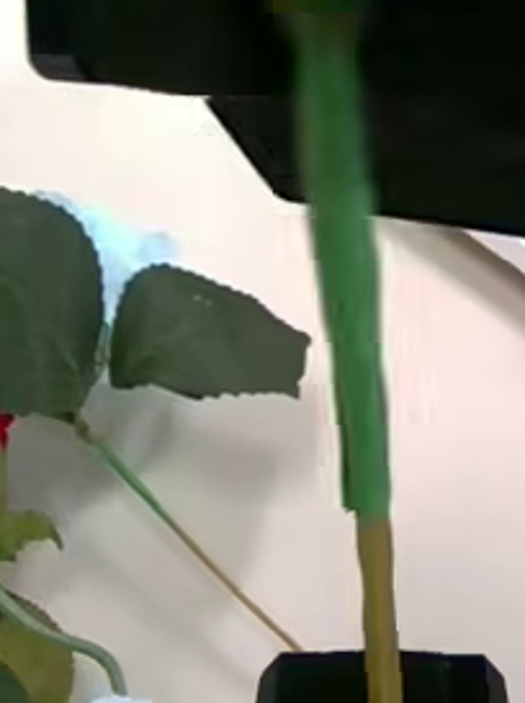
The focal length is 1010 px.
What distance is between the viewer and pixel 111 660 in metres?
0.384

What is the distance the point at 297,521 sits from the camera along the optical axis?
1.593ft

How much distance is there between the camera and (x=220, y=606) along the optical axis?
0.444m

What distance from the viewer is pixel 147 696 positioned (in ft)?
1.342

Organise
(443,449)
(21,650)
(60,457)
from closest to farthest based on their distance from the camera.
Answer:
(21,650)
(60,457)
(443,449)

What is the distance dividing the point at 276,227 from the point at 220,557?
0.761 ft

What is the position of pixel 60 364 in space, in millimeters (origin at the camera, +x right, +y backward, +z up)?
(-77, -409, -3)

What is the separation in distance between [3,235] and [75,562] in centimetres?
13.4

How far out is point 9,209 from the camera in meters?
0.412

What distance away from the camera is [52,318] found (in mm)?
409

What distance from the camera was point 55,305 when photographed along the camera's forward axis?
0.411 meters

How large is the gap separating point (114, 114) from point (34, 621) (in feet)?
1.148

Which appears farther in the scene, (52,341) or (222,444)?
(222,444)

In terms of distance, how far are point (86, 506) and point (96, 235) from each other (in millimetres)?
114

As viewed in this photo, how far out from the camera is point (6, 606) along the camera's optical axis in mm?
378

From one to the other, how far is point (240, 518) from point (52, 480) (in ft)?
0.275

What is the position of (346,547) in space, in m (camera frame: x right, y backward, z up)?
(0.040, -0.485, -0.088)

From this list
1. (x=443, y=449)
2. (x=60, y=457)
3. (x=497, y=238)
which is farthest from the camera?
(x=497, y=238)

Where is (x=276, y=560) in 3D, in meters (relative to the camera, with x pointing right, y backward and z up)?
(0.008, -0.468, -0.090)

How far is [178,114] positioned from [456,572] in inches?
13.50

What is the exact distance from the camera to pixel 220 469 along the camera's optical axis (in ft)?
1.602

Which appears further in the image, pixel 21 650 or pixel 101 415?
pixel 101 415

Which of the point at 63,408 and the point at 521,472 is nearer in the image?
the point at 63,408
